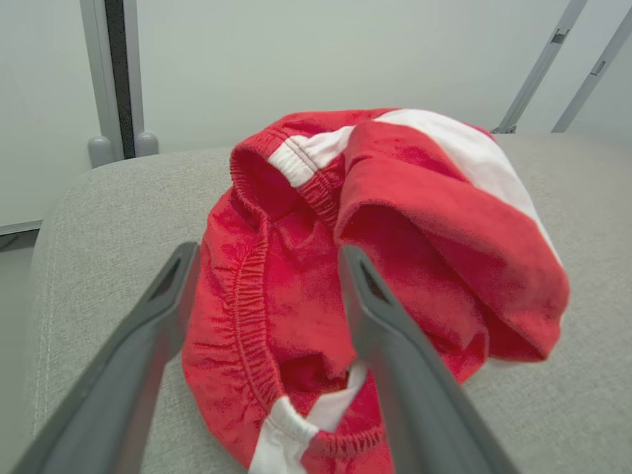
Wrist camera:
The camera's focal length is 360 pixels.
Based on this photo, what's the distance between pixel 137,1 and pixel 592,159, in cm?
74.8 centimeters or so.

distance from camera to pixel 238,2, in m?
Maybe 0.548 meters.

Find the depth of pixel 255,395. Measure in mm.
Its depth is about 153 millimeters.

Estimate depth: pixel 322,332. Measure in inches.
That's 6.5 inches.

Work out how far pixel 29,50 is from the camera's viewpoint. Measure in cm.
About 44.2 centimeters from the camera.

